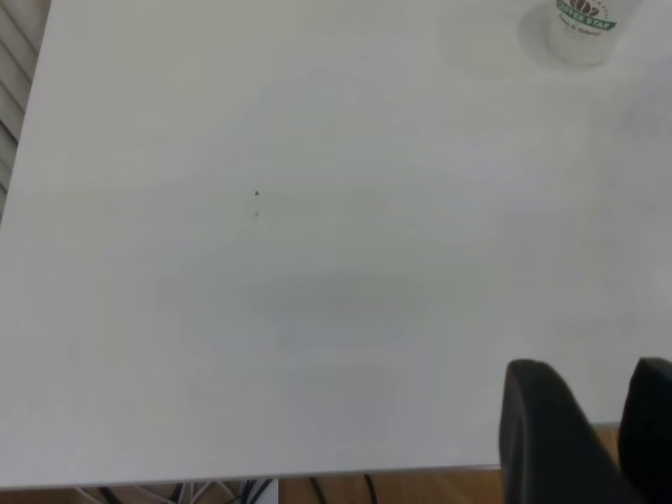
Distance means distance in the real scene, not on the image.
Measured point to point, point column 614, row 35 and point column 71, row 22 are 51.9 cm apart.
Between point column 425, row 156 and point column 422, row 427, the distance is 23.8 cm.
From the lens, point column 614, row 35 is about 56.8 cm away.
